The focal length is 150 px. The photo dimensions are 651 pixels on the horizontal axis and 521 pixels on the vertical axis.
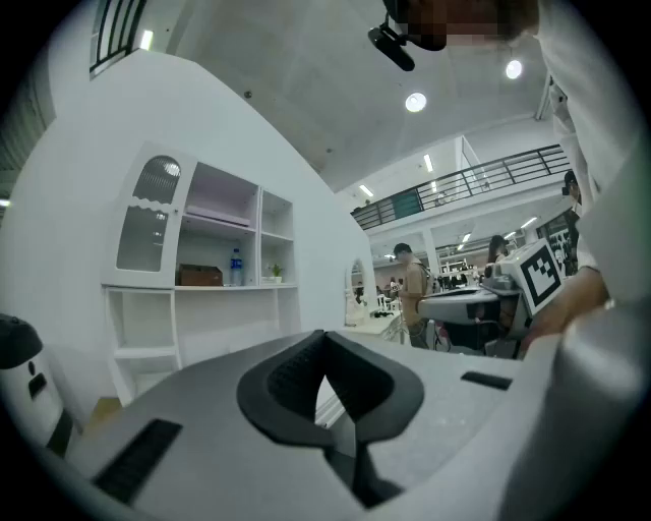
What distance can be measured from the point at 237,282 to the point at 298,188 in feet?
3.907

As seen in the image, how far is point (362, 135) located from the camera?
404.4 cm

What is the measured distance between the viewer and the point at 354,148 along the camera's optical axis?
4.452m

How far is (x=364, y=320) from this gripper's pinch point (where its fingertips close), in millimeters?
1735

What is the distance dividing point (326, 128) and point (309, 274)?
15.754ft

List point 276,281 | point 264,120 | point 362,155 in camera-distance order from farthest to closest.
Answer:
1. point 362,155
2. point 264,120
3. point 276,281

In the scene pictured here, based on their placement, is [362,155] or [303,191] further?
[362,155]

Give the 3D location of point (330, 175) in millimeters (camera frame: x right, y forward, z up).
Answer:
(209, 5269, 3045)

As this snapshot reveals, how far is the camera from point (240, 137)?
1086 millimetres

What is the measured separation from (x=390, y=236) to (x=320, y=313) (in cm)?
376.2

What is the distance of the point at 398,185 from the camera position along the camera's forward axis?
181.93 inches

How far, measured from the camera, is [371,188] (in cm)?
513.9

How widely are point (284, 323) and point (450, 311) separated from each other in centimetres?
109.7

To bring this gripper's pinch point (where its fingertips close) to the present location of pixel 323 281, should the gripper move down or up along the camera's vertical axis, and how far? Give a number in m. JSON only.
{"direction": "down", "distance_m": 0.189}

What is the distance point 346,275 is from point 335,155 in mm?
4880

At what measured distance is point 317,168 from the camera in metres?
5.316

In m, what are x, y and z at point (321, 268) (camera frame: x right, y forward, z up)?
(-0.026, 1.572, -0.107)

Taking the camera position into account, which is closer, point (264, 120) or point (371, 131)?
point (264, 120)

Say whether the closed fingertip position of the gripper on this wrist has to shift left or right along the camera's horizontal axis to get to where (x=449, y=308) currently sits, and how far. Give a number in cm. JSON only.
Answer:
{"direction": "right", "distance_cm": 14.1}

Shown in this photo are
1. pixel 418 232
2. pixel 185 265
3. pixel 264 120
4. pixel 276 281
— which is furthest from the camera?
pixel 418 232

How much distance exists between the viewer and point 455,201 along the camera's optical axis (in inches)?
124.85

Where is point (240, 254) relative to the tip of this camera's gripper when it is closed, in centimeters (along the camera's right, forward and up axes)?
(-52.8, 77.3, 7.1)

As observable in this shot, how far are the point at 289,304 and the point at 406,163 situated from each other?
18.654 feet

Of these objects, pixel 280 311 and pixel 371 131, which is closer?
pixel 280 311

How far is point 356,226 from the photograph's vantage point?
8.305 ft

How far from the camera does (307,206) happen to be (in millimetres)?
1618

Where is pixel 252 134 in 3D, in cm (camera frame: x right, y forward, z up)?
(-71.5, 120.6, 123.0)
